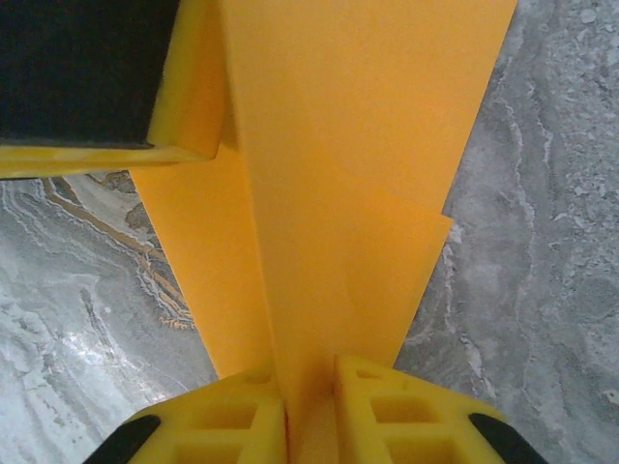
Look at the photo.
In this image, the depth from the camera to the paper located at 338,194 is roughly 9.7 cm.
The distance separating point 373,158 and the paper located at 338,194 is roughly 1.3 cm.
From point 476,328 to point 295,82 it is 7.9 cm.
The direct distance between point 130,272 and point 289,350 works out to 4.9 cm.
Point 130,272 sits 10.2 cm from the camera.
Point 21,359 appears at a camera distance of 10.2 cm.
